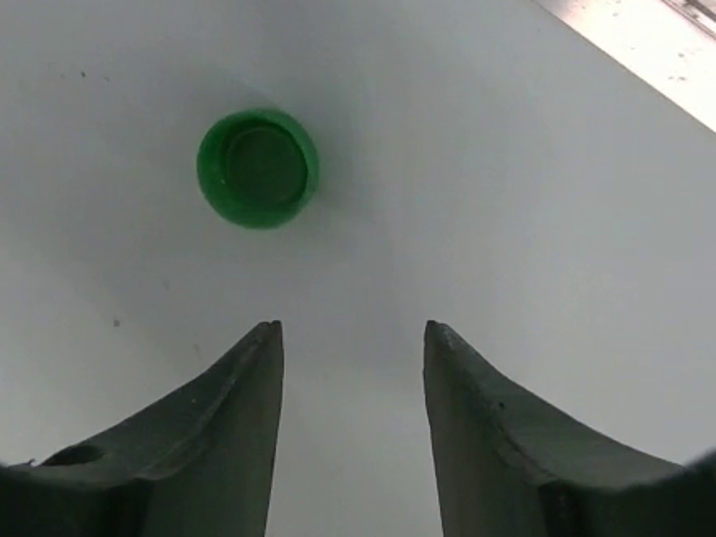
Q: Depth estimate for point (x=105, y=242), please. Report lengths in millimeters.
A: Around 199mm.
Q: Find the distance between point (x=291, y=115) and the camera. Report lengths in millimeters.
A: Roughly 175mm.
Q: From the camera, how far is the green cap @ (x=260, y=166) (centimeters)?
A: That's 17.9cm.
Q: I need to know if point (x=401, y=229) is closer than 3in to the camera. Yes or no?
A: No.
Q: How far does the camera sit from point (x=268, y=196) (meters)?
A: Point (x=268, y=196) sits about 0.182m away.
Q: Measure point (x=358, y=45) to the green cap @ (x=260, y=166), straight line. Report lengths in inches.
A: Around 1.7in.
